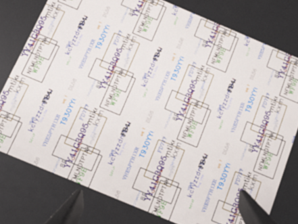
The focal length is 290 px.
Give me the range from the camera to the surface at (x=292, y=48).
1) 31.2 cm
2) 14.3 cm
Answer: 1) 31.2 cm
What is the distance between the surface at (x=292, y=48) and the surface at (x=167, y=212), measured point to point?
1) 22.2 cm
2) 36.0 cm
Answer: 1) 22.2 cm
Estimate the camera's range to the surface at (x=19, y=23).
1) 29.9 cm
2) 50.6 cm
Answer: 1) 29.9 cm
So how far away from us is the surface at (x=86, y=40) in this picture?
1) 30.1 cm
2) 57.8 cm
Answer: 1) 30.1 cm
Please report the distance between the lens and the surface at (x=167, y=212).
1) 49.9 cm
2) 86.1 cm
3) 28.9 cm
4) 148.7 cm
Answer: 3) 28.9 cm
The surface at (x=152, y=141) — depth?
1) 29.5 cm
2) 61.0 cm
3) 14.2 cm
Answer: 1) 29.5 cm
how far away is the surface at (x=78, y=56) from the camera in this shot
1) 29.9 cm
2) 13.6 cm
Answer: 1) 29.9 cm
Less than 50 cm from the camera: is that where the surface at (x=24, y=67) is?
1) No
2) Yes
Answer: 2) Yes
